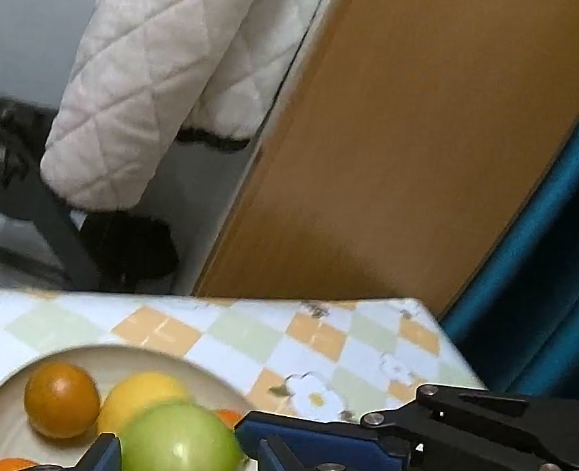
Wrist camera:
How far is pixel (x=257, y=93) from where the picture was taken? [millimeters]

709 millimeters

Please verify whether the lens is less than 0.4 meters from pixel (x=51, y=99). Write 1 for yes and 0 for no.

0

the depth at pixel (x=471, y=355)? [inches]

26 inches

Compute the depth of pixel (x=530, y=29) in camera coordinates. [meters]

0.50 meters

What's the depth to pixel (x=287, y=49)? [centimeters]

70 centimeters

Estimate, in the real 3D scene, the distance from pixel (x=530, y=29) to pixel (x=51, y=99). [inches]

40 inches

